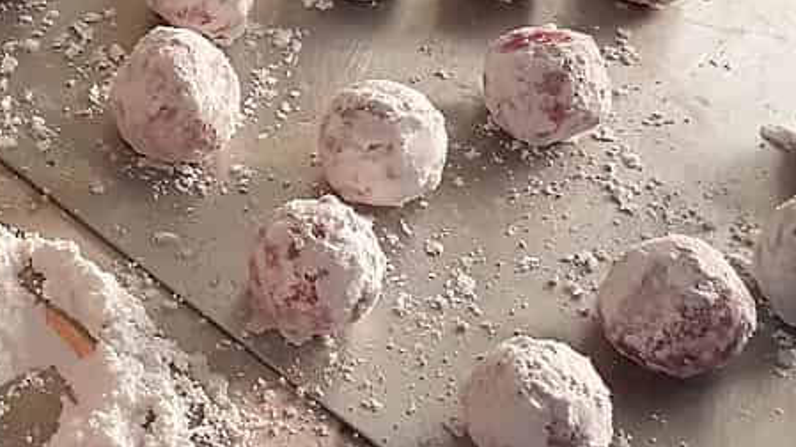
> Please report the distance between the lens and the powdered sugar coated ball at (676, 305). Use inches. Digits only.
25.7
> Please report the distance between the lens and pixel (415, 304). Use inches. Digits only.
26.7
> Please report the distance between the lens and pixel (772, 373). Use inches. Digits only.
26.4
